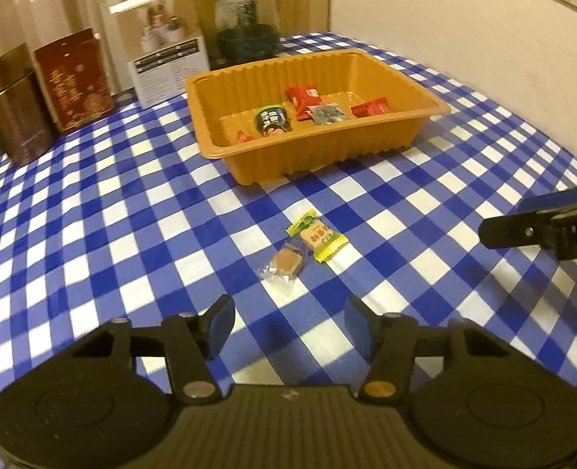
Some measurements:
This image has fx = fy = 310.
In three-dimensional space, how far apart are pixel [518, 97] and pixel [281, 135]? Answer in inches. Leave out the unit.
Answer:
18.4
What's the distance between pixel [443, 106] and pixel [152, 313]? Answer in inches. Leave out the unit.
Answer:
14.0
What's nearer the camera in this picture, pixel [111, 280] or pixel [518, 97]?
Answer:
pixel [111, 280]
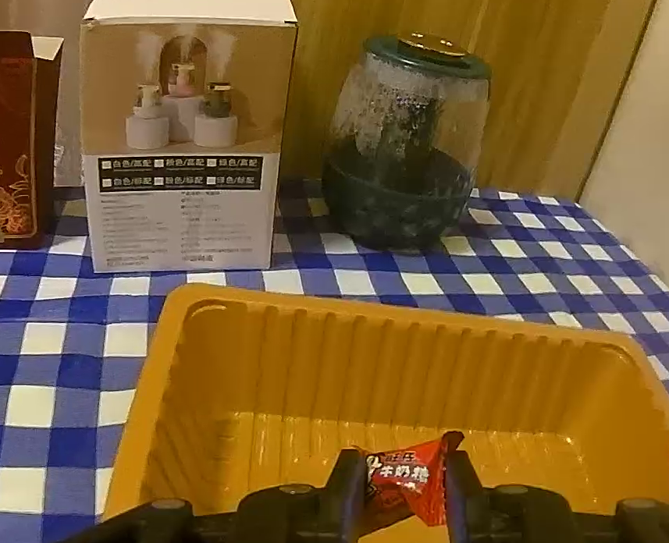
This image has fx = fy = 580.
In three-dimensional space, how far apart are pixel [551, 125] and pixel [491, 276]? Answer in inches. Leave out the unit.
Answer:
9.0
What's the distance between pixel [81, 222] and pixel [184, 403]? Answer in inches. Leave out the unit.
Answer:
10.1
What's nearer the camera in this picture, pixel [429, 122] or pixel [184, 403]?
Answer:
pixel [184, 403]
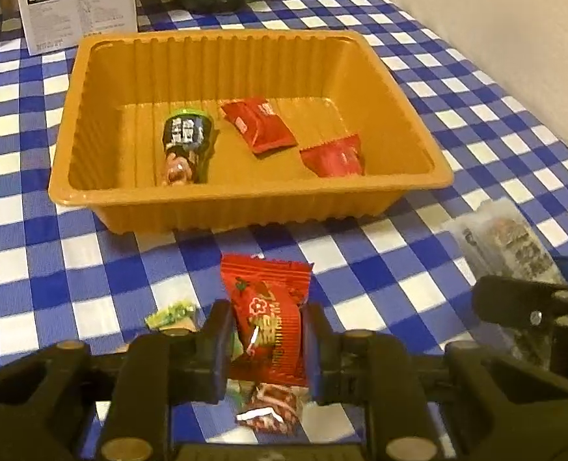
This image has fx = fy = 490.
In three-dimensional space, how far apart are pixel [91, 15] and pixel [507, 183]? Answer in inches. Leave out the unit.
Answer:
18.7
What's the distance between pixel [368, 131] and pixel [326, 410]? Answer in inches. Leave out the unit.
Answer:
9.7
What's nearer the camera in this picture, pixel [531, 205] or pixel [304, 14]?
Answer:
pixel [531, 205]
